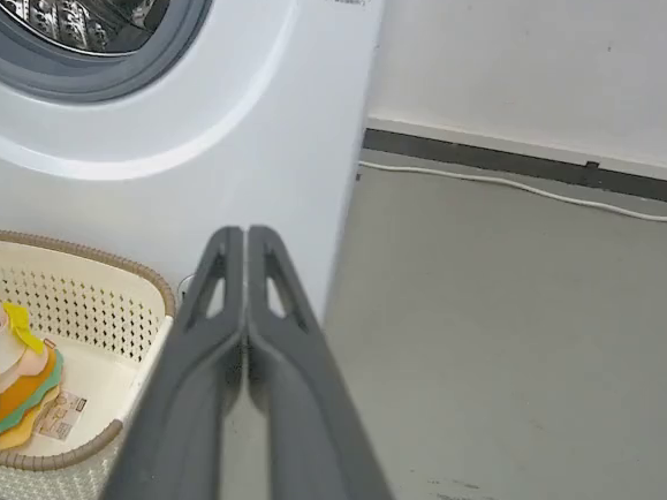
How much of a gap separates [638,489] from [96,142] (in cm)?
67.9

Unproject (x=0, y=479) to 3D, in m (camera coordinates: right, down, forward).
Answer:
(-0.288, 0.202, 0.460)

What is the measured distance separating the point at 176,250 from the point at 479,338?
1.396 ft

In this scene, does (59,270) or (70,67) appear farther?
(59,270)

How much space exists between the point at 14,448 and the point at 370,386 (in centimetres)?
40.5

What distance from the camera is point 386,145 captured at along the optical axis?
1080 millimetres

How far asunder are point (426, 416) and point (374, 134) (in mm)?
551

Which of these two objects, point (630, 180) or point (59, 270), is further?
point (630, 180)

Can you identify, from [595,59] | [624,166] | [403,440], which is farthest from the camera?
[624,166]

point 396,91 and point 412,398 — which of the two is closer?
point 412,398

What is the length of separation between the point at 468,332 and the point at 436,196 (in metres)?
0.297

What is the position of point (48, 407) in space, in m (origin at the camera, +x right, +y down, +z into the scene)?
(-0.315, 0.176, 0.596)

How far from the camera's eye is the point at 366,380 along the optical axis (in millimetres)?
720

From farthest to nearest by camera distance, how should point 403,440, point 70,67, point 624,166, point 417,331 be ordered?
point 624,166
point 417,331
point 403,440
point 70,67

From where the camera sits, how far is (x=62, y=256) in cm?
59.2

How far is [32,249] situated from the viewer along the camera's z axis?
0.593m

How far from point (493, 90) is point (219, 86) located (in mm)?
639

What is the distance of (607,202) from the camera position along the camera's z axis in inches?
41.73

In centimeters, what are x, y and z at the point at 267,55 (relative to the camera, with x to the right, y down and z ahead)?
(-5.4, -15.9, 45.2)

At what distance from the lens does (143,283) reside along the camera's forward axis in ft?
1.928

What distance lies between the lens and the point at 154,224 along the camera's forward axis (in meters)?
0.572

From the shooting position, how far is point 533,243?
962mm

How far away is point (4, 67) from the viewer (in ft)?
1.643
